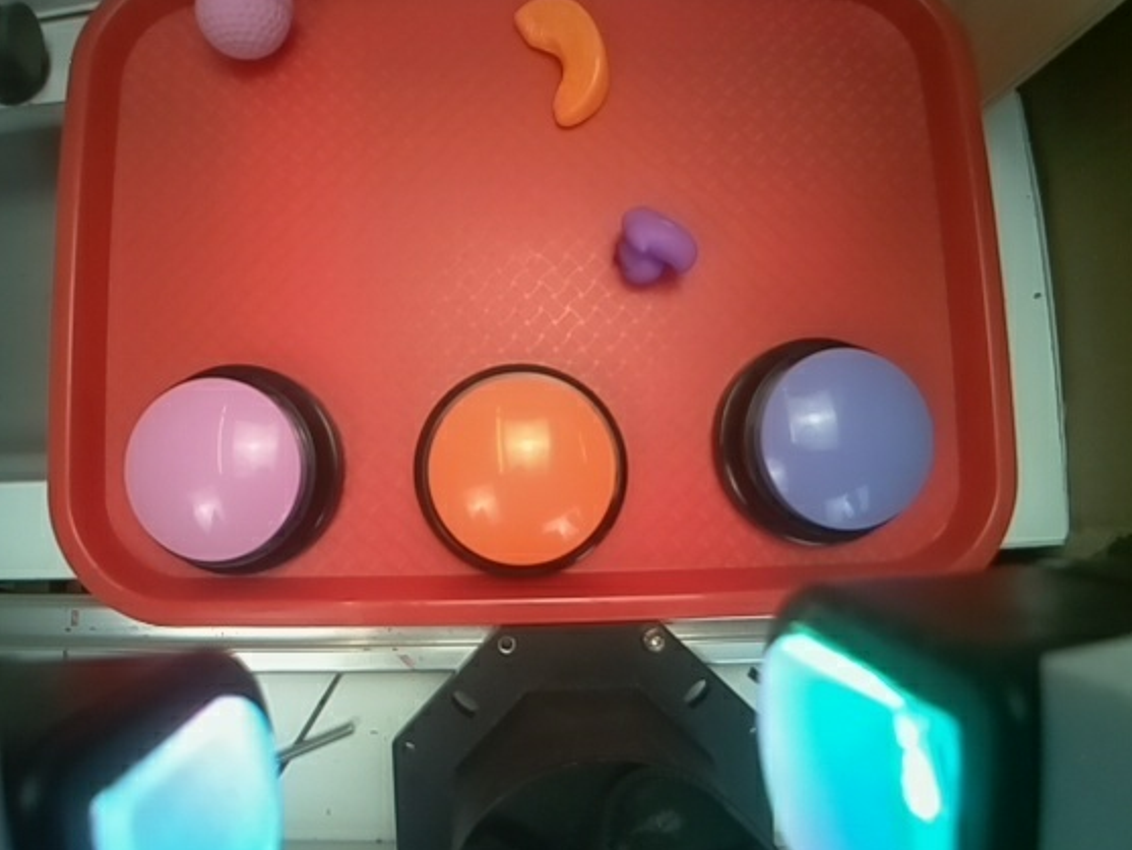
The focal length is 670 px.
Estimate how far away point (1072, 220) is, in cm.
29.1
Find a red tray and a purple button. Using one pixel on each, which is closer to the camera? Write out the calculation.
Red tray: at (360, 214), depth ≈ 29.1 cm
Purple button: at (848, 448), depth ≈ 25.2 cm
Compare the depths: 25.2 < 29.1
Closer: purple button
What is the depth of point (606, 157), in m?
0.295
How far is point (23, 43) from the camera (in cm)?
28.1
